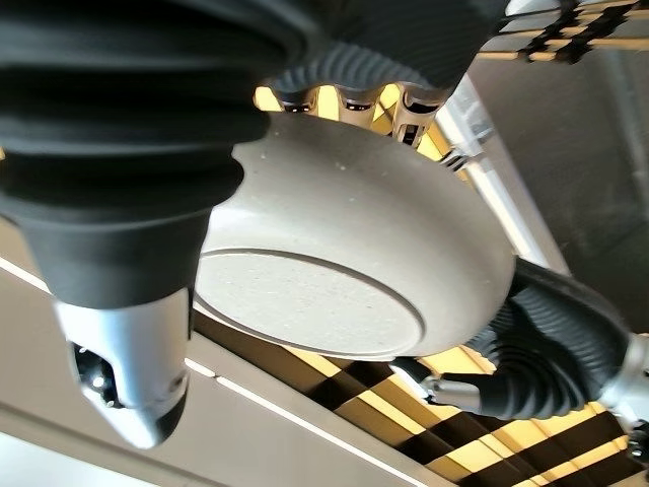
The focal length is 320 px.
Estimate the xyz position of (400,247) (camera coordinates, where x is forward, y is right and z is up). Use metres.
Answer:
(0.120, 0.034, 0.004)

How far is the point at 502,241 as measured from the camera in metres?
0.145

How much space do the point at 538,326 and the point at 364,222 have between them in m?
0.160

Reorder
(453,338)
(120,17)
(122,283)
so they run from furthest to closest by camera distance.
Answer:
(453,338)
(122,283)
(120,17)

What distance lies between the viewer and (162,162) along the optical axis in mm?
53

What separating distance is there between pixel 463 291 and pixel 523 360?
0.107 m

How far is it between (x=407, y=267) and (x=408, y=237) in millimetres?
13

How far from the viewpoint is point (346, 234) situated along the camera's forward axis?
4.55 inches

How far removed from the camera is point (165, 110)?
0.162 feet

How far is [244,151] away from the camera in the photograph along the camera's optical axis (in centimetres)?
10.8

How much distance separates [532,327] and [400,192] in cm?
15.5

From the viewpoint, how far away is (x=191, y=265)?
6.9 cm

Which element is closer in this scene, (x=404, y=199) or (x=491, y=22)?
(x=491, y=22)

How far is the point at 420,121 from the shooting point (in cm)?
12.0

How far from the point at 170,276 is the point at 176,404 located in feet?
0.131

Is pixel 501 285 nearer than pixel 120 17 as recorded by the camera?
No

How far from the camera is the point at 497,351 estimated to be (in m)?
0.213

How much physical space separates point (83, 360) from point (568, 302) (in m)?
0.239

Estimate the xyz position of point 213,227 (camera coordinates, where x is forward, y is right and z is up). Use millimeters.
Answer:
(119, -36, 12)

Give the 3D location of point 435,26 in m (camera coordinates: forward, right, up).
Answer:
(0.071, 0.028, 0.051)

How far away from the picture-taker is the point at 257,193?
11.0 cm

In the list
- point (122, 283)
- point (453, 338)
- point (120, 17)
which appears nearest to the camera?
point (120, 17)

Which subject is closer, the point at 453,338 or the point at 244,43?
the point at 244,43
